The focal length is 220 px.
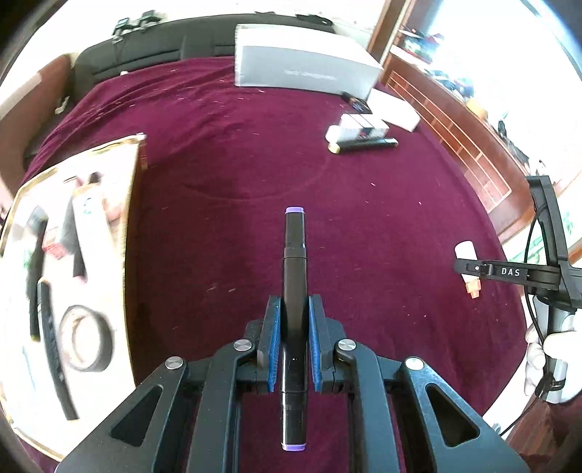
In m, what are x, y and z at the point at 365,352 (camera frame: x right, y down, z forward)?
(0.026, 0.039, 0.072)

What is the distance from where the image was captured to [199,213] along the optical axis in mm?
208

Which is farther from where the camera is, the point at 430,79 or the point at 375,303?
the point at 430,79

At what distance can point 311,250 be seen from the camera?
216 millimetres

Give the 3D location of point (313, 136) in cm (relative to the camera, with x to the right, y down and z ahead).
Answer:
(3.0, -16.5, 30.6)

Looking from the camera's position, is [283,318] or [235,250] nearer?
[283,318]

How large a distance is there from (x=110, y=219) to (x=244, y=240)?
0.136m

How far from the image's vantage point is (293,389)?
3.50 inches

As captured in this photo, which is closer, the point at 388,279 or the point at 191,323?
the point at 191,323

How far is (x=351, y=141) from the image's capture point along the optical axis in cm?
30.1

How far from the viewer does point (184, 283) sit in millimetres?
175

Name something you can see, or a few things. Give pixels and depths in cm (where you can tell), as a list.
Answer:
- bottle (465, 251)
- maroon cloth (226, 203): 22.0 cm
- wooden slatted rack (455, 135): 70.9 cm
- white box (396, 105): 36.6 cm
- tape roll (87, 337)
- small carton (360, 127): 28.7 cm

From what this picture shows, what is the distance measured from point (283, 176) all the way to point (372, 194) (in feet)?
0.384

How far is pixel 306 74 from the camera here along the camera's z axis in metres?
0.337

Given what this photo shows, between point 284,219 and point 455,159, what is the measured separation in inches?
38.34

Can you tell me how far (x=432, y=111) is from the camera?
0.783m

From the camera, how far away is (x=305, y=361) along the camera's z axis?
9.7cm
